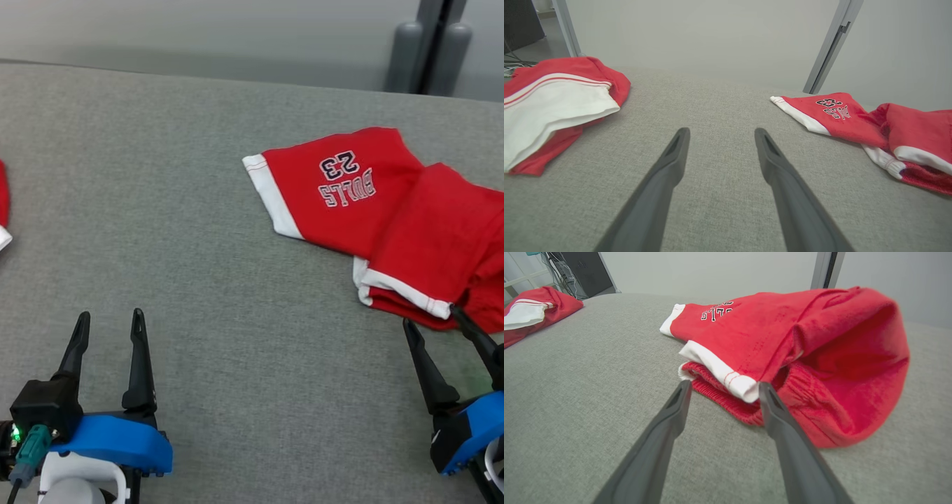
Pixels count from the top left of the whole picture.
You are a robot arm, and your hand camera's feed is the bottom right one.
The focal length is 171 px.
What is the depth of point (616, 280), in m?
0.884
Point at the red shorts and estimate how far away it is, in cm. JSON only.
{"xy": [784, 333], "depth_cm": 10.4}
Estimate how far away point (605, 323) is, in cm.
28.8
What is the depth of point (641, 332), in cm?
24.8
